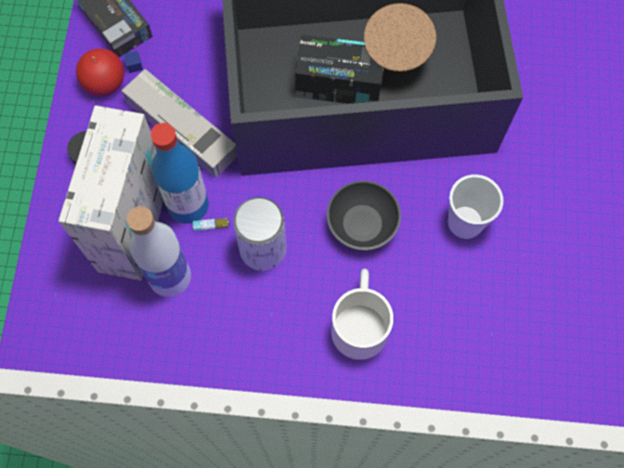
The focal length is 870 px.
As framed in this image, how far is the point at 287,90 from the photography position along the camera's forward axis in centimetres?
132.4

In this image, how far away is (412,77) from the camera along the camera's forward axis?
1.331m

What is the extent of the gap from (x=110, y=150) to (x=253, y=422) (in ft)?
1.451

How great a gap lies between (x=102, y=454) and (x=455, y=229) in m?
0.613

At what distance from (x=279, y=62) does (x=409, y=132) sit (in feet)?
0.871

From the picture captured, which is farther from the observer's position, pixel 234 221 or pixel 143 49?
pixel 143 49

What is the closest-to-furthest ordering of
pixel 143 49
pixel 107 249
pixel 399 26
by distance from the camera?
pixel 107 249 → pixel 399 26 → pixel 143 49

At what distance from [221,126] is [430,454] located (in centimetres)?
62.9

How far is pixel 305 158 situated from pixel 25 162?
117.9 centimetres

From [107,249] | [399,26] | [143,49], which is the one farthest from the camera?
[143,49]

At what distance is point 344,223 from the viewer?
125.0cm

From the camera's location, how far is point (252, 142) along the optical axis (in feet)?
3.863

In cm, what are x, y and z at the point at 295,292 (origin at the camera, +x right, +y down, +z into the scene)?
(-2.3, 8.1, 121.9)

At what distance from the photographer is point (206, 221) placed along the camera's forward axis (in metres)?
1.240

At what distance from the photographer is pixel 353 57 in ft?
4.134

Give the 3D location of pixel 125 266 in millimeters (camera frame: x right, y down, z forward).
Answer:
(-250, 43, 1167)

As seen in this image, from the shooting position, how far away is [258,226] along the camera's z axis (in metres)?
1.122

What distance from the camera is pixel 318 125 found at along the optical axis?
1.150 metres

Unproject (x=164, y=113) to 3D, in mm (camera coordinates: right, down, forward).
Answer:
(-215, -176, 1270)

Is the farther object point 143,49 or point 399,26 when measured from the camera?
point 143,49

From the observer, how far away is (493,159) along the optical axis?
50.73 inches

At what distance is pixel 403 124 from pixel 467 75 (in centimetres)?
21.9
